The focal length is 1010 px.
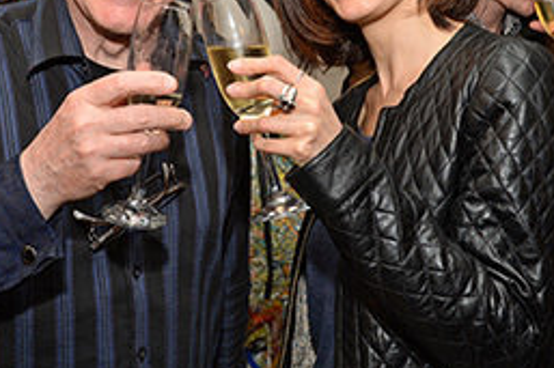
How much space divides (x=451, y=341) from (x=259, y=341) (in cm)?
175

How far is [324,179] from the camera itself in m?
1.19

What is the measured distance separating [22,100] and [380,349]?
1.96ft

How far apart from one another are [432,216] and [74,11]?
1.95 feet

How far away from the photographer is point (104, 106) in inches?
43.3

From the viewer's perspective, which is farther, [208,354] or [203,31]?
[208,354]

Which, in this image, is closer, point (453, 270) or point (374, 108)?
point (453, 270)

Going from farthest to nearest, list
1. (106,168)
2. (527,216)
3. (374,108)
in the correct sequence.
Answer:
1. (374,108)
2. (527,216)
3. (106,168)

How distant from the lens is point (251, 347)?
3.01 meters

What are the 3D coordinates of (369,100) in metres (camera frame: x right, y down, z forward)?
(0.15, -0.14, 1.67)

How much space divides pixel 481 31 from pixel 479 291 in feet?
1.40

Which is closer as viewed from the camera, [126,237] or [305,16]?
[126,237]

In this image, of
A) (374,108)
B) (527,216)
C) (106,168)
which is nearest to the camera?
(106,168)

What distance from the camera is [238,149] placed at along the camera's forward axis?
158 centimetres

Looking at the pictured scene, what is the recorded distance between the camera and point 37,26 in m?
1.43

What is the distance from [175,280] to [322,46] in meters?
0.58

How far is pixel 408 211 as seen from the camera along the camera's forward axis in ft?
4.17

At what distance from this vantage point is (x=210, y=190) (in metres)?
1.51

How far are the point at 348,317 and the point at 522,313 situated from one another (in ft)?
0.80

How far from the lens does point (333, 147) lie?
119 cm

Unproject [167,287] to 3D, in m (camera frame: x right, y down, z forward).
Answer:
(-0.15, 0.14, 1.42)

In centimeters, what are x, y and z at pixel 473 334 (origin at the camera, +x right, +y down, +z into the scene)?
(25, 19, 129)

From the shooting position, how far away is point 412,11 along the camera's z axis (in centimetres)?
156
